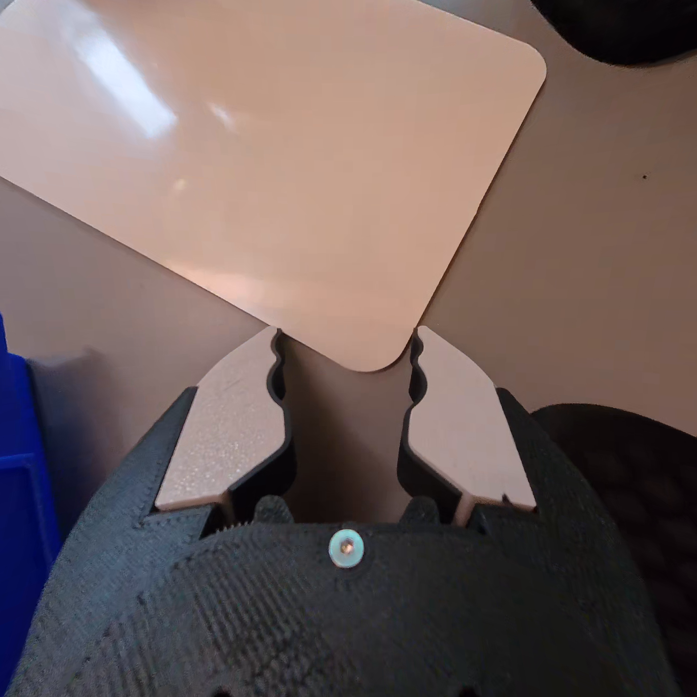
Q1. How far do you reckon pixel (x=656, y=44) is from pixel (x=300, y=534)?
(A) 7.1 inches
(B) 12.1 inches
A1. B

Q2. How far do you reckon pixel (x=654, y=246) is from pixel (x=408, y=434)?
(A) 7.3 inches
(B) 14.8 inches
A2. A

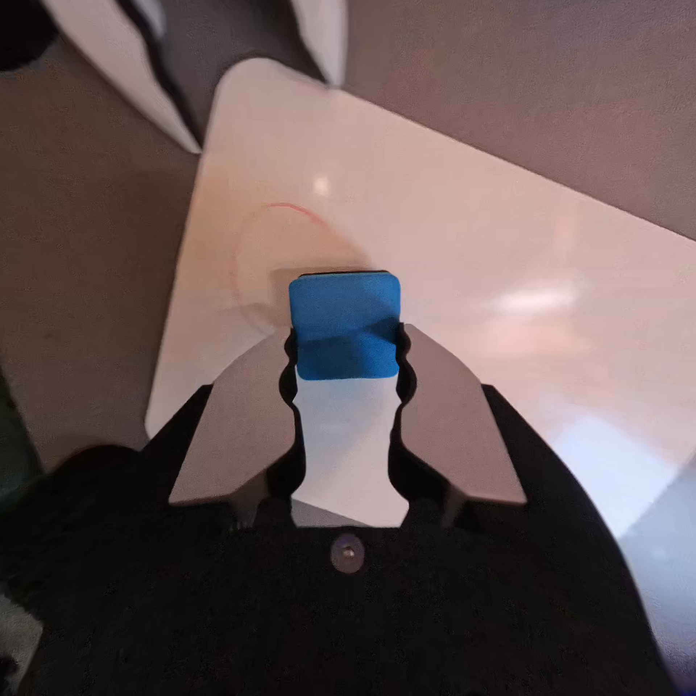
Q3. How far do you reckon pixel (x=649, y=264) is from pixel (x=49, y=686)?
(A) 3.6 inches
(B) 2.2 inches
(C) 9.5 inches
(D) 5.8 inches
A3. C

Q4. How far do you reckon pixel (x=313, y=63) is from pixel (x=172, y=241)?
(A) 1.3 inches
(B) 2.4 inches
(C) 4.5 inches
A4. C

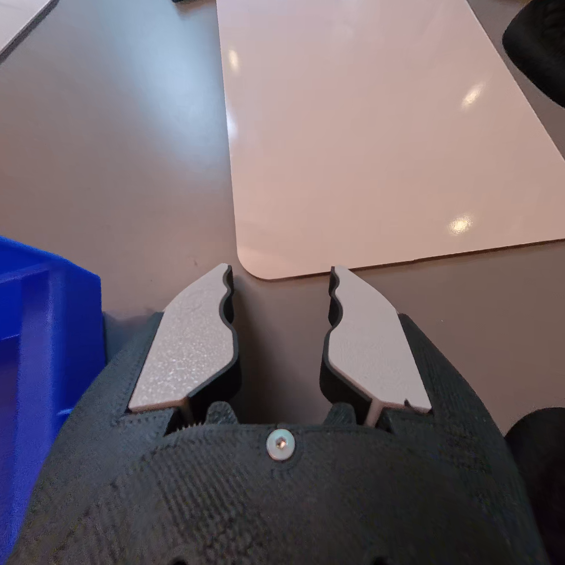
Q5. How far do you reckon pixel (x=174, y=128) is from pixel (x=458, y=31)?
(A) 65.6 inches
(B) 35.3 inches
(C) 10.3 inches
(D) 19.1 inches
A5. C

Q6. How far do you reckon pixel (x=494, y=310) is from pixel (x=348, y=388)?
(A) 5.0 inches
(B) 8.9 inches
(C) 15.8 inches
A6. A

